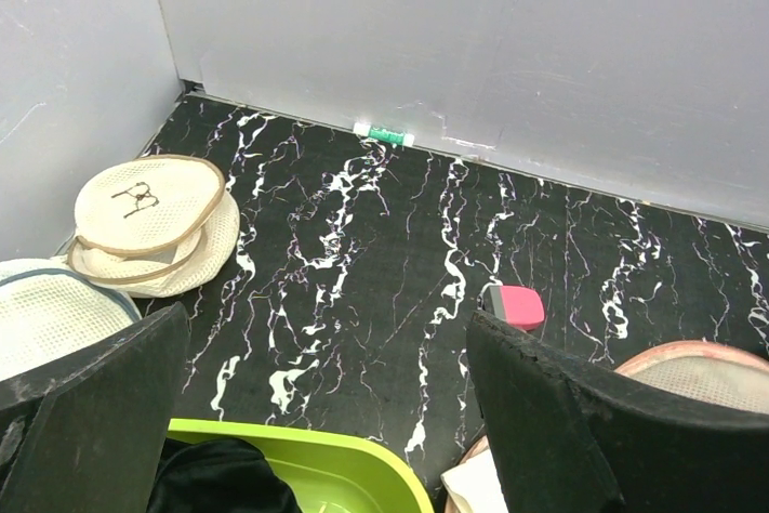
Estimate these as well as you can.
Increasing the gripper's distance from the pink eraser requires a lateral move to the left.
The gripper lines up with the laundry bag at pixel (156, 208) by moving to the left.
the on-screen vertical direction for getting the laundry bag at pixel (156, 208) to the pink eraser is down
